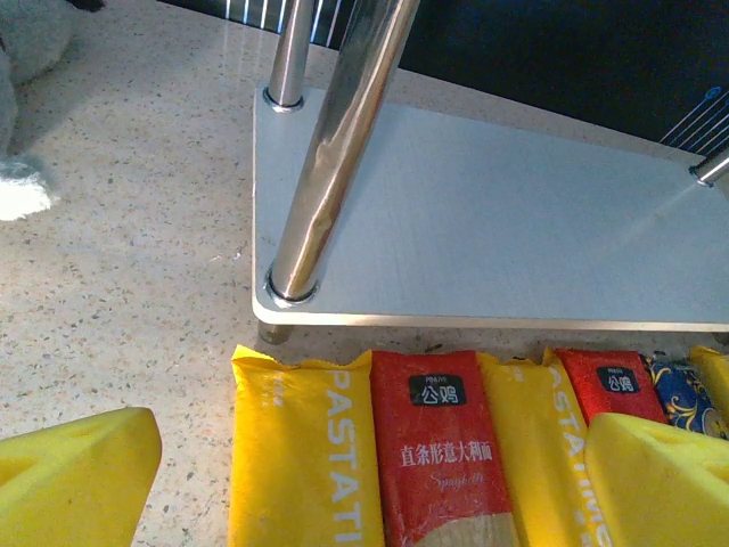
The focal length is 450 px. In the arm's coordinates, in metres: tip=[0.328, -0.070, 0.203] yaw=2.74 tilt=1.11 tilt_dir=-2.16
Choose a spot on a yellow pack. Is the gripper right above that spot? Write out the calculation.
Yellow pack: pixel (304, 489)
Going straight down, the gripper lands at: (259, 515)
Error right in the picture: about 0.022 m
Error up in the picture: about 0.013 m
Picture right, in the arm's axes = (cos(yaw), sin(yaw)) = (cos(2.74), sin(2.74)) = (-0.920, 0.391)
Picture up, in the arm's axes = (-sin(yaw), cos(yaw)) = (-0.391, -0.920)
Move = error right * picture right + error up * picture up = 0.022 * (-0.920, 0.391) + 0.013 * (-0.391, -0.920) = (-0.025, -0.003) m
Target = tip + move = (0.328, -0.070) + (-0.025, -0.003) = (0.303, -0.073) m
Distance to move = sqrt((-0.025)^2 + (-0.003)^2) = 0.025 m
Lined up (within 0.02 m)? 0.025 >= 0.02, so no
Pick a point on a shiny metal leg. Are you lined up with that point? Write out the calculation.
Shiny metal leg: pixel (381, 23)
Going straight down, the gripper lands at: (259, 515)
Error right in the picture: about -0.008 m, ignoring height (the point only appears right of the landing spot because of the viewpoint)
Error up in the picture: about 0.108 m
Picture right, in the arm's axes = (cos(yaw), sin(yaw)) = (cos(2.74), sin(2.74)) = (-0.920, 0.391)
Picture up, in the arm's axes = (-sin(yaw), cos(yaw)) = (-0.391, -0.920)
Move = error right * picture right + error up * picture up = -0.008 * (-0.920, 0.391) + 0.108 * (-0.391, -0.920) = (-0.035, -0.102) m
Target = tip + move = (0.328, -0.070) + (-0.035, -0.102) = (0.293, -0.172) m
Distance to move = sqrt((-0.035)^2 + (-0.102)^2) = 0.108 m
Lined up (within 0.02 m)? 0.108 >= 0.02, so no
